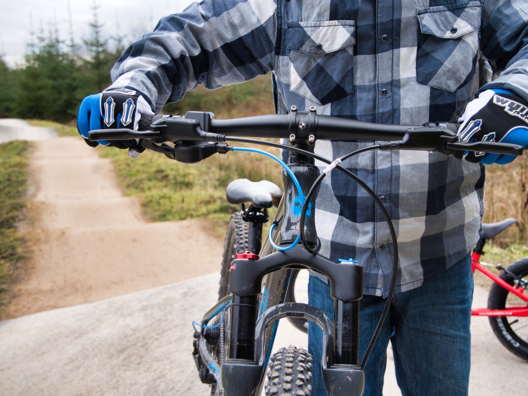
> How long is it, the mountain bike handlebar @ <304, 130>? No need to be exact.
That's around 26 inches.
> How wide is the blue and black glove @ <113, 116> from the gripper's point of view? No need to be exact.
4 inches, roughly.
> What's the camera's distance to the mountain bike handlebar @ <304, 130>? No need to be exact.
Approximately 38 inches.
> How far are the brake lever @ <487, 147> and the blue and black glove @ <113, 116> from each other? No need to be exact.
About 22 inches, straight-line.
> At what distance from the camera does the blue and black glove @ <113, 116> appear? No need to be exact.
39 inches.
